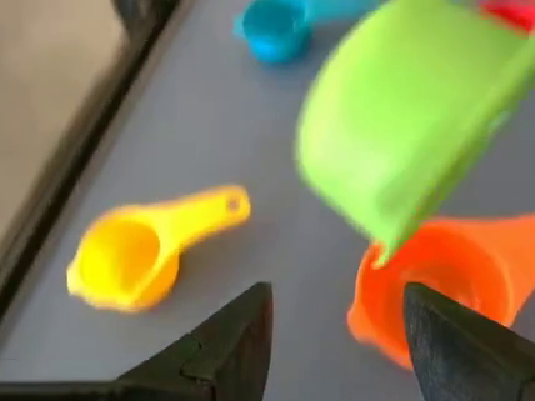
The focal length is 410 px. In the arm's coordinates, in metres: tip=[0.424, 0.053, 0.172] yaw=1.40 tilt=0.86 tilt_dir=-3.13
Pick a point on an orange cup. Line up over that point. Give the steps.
Orange cup: at (448, 281)
Where the gripper would land: (375, 382)
Gap right in the picture: about 0.050 m
Gap up in the picture: about 0.054 m
Picture right, in the arm's axes = (cos(yaw), sin(yaw)) = (cos(1.40), sin(1.40)) = (0.170, 0.985)
Picture up, in the arm's axes = (-sin(yaw), cos(yaw)) = (-0.985, 0.170)
Move = gap right * picture right + gap up * picture up = 0.050 * (0.170, 0.985) + 0.054 * (-0.985, 0.170) = (-0.045, 0.058) m
Goal = tip + move = (0.424, 0.053) + (-0.045, 0.058) = (0.379, 0.111) m
Length of the move = sqrt((-0.045)^2 + 0.058^2) = 0.073 m
Lined up before the move (within 0.02 m)? 0.073 >= 0.02, so no
